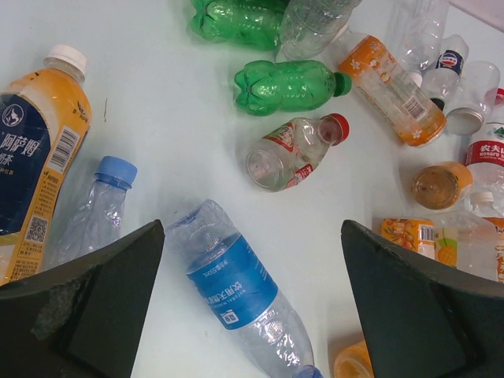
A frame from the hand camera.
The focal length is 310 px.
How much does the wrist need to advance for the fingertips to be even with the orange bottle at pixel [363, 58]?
~31.8 cm.

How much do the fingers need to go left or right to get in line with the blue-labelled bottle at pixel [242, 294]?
Left 0.9 cm.

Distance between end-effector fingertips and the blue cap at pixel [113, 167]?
~17.5 cm.

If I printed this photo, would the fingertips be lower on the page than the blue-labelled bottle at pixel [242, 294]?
No.

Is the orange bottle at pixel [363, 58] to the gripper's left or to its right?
Right.

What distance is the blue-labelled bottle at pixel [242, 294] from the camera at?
~26.5 cm.

